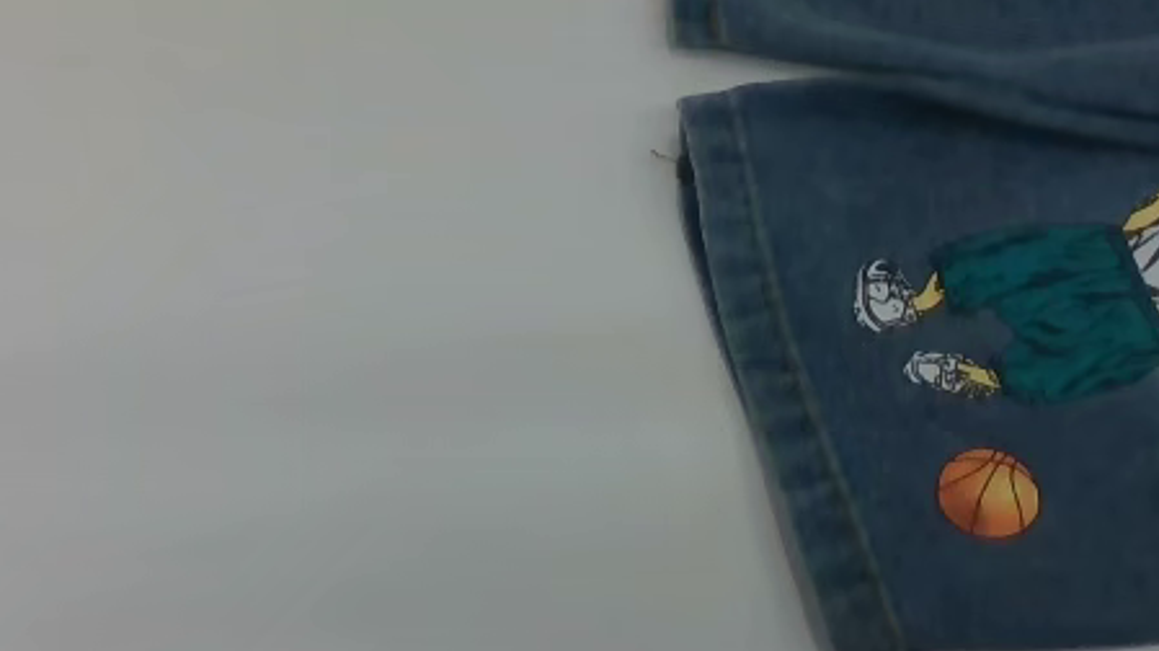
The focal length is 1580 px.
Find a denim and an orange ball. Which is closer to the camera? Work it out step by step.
Denim: at (1064, 40), depth ≈ 48.7 cm
Orange ball: at (984, 486), depth ≈ 42.0 cm
Depths: 42.0 < 48.7
Closer to the camera: orange ball
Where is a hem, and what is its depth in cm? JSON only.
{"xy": [726, 233], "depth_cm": 46.1}
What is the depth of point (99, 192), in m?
0.477
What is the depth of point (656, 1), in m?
0.521
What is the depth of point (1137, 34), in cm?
48.7
